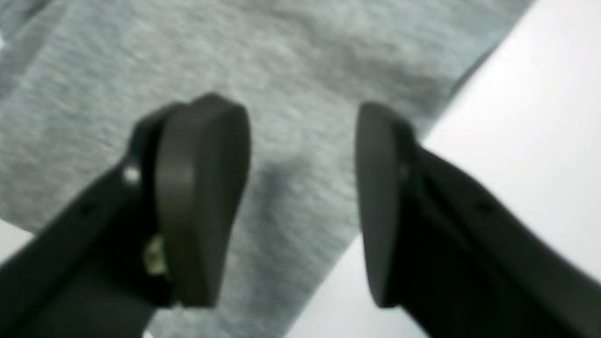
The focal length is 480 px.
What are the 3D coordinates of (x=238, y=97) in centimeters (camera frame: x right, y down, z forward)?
(-2.1, -2.5, 16.5)

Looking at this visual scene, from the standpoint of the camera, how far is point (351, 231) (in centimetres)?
15.1

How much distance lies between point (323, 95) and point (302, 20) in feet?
0.084

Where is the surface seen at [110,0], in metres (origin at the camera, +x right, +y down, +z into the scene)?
(-0.071, -0.063, 0.176)

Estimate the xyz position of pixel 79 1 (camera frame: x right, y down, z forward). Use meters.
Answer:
(-0.083, -0.063, 0.177)

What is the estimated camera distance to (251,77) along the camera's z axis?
16.3cm

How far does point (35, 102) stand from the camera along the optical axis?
171 millimetres

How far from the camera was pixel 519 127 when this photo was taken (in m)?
0.136

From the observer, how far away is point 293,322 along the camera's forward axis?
15.8 cm

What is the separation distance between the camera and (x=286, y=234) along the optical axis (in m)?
0.158

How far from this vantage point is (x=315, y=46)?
0.155 metres

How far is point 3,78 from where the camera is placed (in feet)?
0.599

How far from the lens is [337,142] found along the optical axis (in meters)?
0.153

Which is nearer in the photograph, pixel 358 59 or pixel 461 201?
pixel 461 201

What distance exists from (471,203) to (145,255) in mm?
56

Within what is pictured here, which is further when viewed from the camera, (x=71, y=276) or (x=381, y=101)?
(x=381, y=101)

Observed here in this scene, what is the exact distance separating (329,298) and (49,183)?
0.359 ft

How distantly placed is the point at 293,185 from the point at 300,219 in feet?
0.036

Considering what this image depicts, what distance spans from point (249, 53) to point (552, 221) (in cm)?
10.6

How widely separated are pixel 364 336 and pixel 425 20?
98 millimetres
